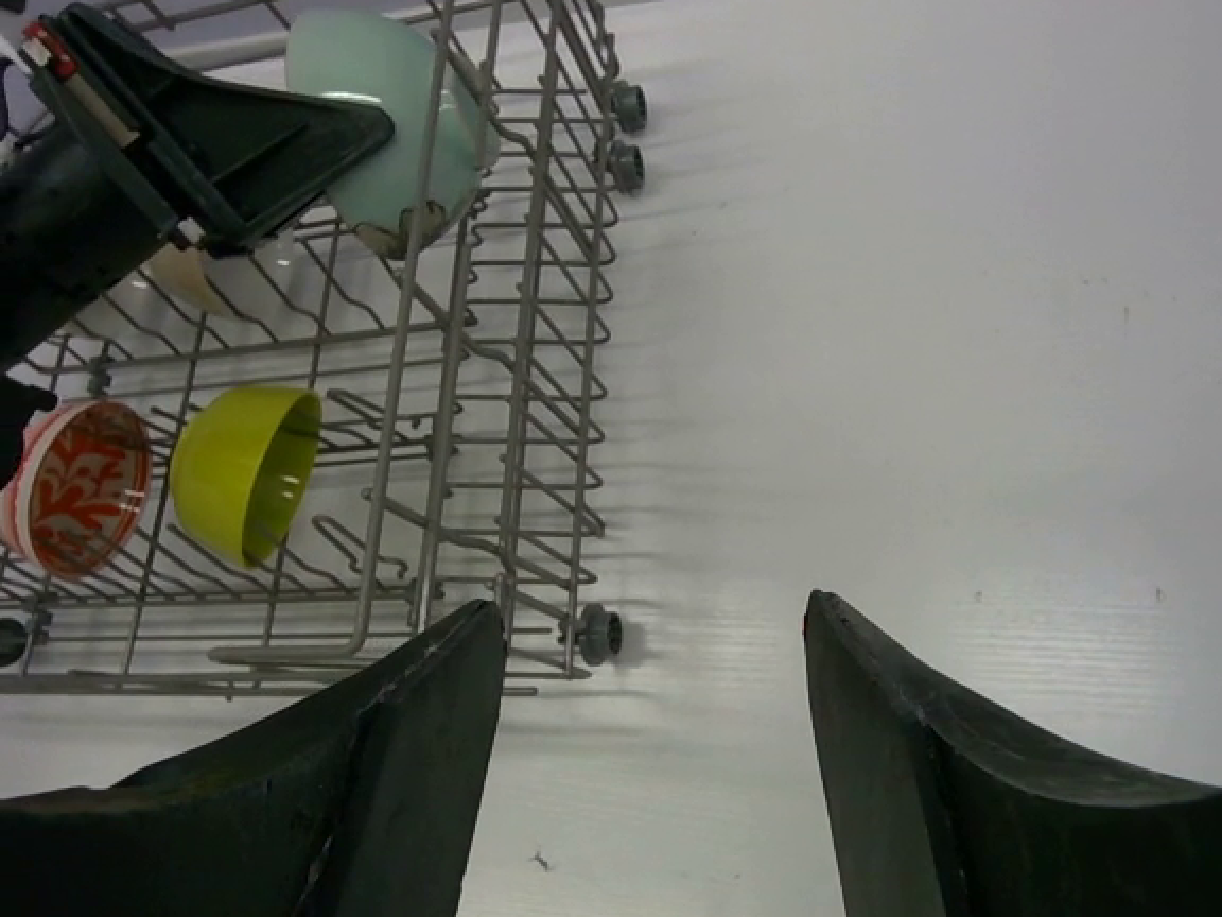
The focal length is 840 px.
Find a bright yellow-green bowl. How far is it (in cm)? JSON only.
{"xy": [242, 461], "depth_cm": 44.6}
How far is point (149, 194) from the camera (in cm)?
33.5
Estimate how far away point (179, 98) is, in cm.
33.9
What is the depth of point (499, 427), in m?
0.551
